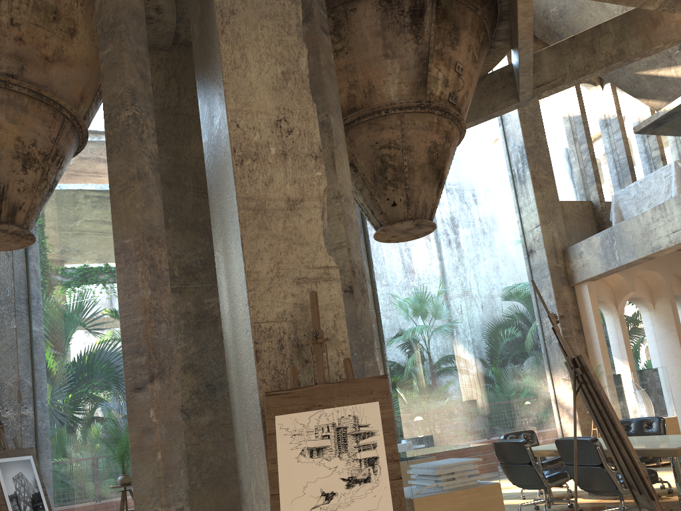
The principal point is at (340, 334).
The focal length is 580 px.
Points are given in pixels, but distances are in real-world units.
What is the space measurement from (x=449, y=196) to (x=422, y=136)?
48.8 meters

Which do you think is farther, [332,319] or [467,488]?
[467,488]

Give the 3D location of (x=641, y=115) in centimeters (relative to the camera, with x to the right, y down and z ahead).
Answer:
(661, -481, 1283)

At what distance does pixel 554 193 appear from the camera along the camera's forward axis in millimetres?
11423

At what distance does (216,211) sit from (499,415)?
46.4 metres

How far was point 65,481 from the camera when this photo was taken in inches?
1316

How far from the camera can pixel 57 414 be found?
34.2m

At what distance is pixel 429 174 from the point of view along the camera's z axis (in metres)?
7.22

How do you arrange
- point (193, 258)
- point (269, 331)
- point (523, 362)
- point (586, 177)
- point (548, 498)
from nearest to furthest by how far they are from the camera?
point (269, 331), point (548, 498), point (193, 258), point (586, 177), point (523, 362)

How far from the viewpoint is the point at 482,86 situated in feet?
29.8

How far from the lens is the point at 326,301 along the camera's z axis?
149 inches

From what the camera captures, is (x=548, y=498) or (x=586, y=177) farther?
(x=586, y=177)

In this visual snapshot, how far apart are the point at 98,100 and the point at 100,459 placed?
31939 mm

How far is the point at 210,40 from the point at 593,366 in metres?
9.11

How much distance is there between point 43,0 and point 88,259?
43392 millimetres

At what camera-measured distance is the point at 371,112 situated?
22.7ft

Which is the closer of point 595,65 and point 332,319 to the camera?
point 332,319

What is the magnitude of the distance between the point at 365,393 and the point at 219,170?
2.07m

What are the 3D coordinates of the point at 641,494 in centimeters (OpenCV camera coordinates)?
(192, 102, 373)

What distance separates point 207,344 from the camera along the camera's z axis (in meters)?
7.11

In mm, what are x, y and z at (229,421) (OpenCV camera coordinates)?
(-1376, 1073, 7218)

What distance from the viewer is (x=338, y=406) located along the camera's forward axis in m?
3.18

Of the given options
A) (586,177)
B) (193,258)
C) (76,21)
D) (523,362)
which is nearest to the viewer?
(76,21)
